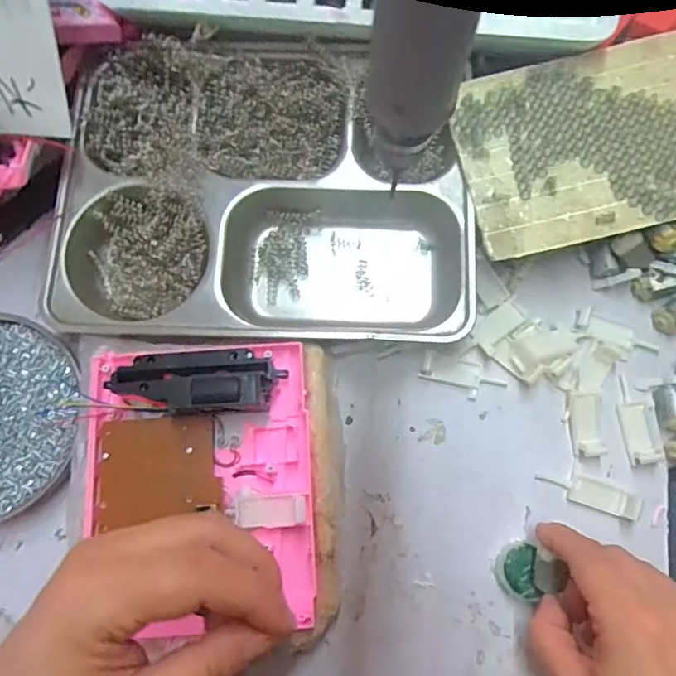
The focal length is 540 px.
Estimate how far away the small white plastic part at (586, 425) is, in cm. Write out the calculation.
Opposite edges: (582, 392), (588, 458)
Actual span ≈ 4.3 cm
Apparent span = √((588 − 582)² + (458 − 392)²) = 66 px
Distance = focal length × actual span ÷ apparent span = 540 × 4.3 ÷ 66 = 35.2 cm
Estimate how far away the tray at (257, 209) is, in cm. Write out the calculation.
Opposite edges: (56, 200), (472, 200)
Actual span ≈ 29.5 cm
Apparent span = 472 − 56 = 416 px
Distance = focal length × actual span ÷ apparent span = 540 × 29.5 ÷ 416 = 38.3 cm
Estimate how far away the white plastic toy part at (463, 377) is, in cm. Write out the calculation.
Opposite edges: (424, 352), (506, 387)
Actual span ≈ 6.0 cm
Apparent span = √((506 − 424)² + (387 − 352)²) = 89 px
Distance = focal length × actual span ÷ apparent span = 540 × 6.0 ÷ 89 = 36.4 cm
